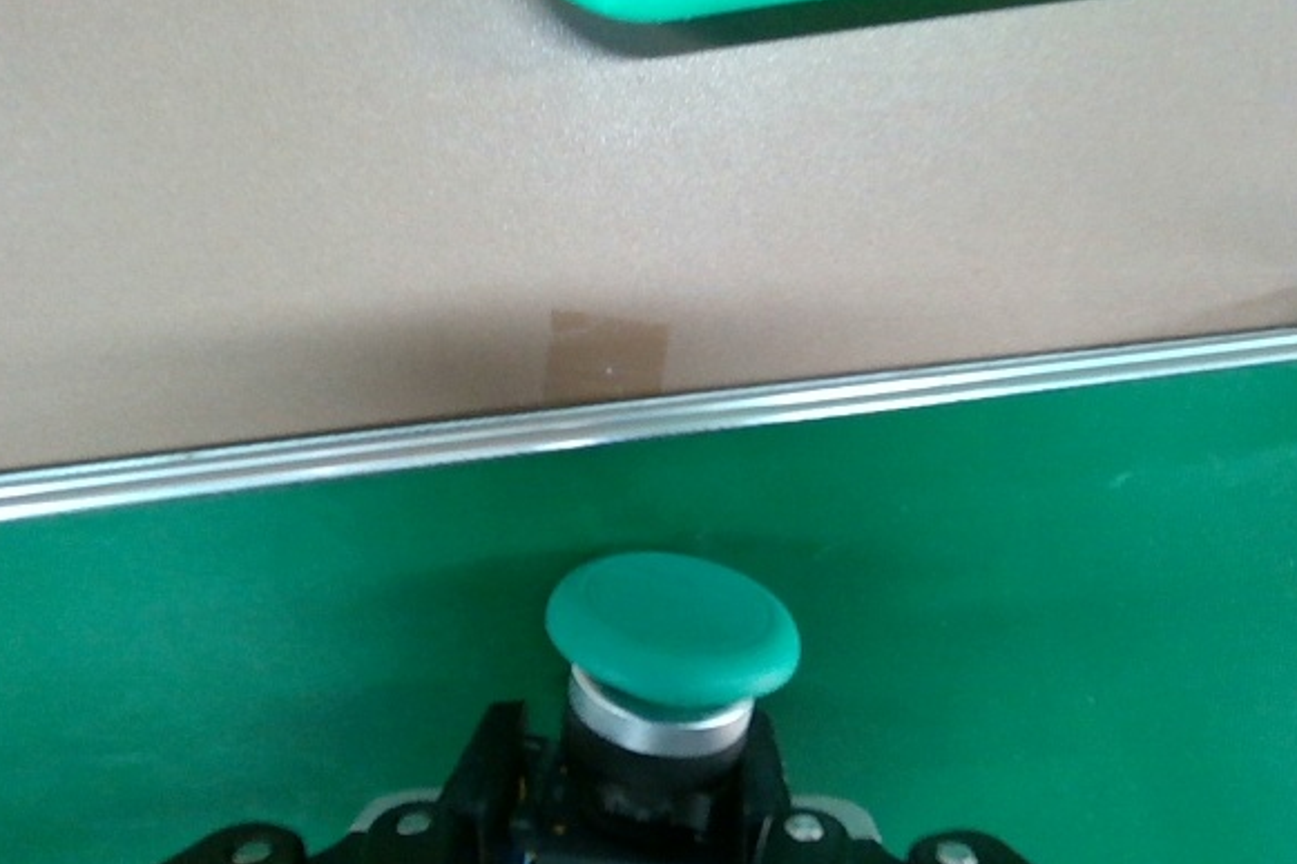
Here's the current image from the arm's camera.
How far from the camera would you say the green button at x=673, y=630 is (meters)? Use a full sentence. The distance from the camera to the green button at x=673, y=630 is 0.135 m.
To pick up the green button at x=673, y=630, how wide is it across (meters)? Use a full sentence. The real width of the green button at x=673, y=630 is roughly 0.039 m.
